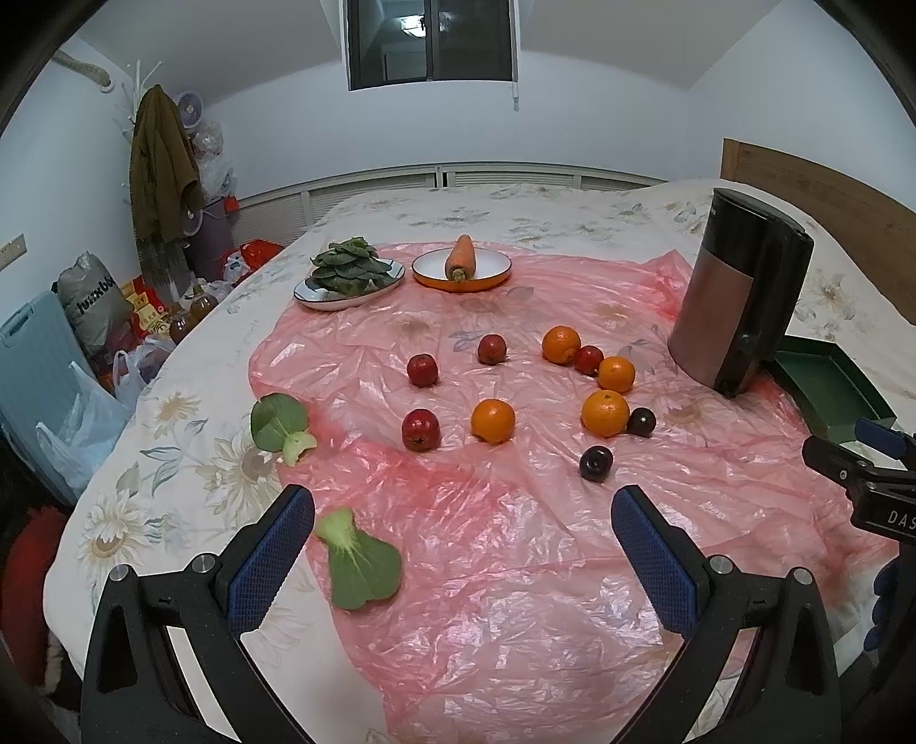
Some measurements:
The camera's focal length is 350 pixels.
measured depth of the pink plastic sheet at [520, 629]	0.165 m.
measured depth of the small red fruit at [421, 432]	0.291 m.
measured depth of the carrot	0.527 m.
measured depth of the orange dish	0.589 m.
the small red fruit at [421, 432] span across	0.033 m.
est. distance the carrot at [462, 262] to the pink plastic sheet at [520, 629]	0.493 m.
